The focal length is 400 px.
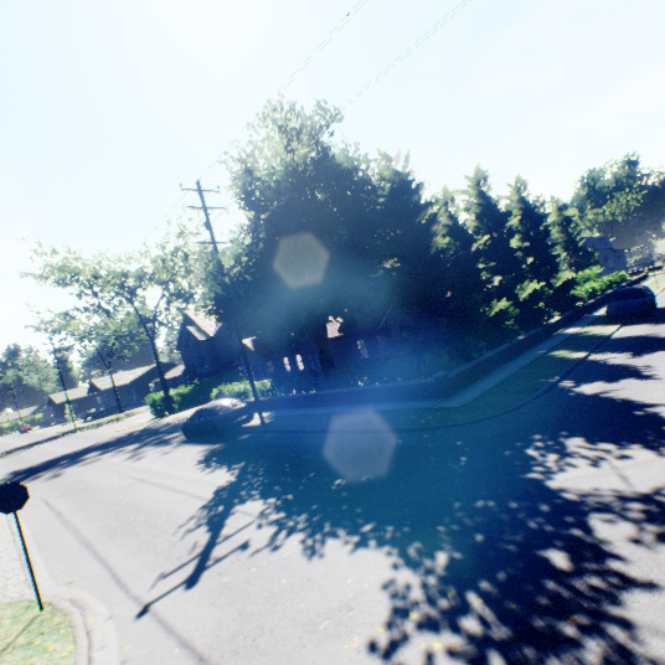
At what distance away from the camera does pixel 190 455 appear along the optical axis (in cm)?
1684

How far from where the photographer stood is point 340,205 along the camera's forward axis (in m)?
20.3

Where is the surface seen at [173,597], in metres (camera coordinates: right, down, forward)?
(-2.60, 4.32, 6.36)

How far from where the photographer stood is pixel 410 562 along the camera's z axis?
5684 mm

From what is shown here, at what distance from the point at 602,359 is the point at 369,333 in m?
17.0

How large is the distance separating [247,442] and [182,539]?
8143 millimetres

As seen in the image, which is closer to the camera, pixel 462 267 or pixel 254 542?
pixel 254 542

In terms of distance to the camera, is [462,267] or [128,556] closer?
[128,556]

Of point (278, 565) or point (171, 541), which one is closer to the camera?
point (278, 565)

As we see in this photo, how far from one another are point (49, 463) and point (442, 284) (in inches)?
1096

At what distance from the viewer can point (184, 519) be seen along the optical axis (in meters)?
9.68

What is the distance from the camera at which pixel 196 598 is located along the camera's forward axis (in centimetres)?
615

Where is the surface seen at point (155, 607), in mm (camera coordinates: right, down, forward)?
(-2818, 4377, 6199)

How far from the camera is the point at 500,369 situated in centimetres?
1755

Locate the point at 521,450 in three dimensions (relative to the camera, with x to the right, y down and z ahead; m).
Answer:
(4.05, 2.54, 8.54)

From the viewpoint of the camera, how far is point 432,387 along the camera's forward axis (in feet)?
50.4

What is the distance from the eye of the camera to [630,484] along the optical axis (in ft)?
20.5

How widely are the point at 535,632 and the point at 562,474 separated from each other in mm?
3698

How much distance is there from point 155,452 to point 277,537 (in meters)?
15.0

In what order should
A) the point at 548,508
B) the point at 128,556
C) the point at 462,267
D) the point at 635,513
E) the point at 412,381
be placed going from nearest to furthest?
the point at 635,513 < the point at 548,508 < the point at 128,556 < the point at 412,381 < the point at 462,267

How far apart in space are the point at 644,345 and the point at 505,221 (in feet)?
35.4

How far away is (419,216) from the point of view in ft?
59.9

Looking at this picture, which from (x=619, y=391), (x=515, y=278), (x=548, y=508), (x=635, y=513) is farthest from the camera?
(x=515, y=278)
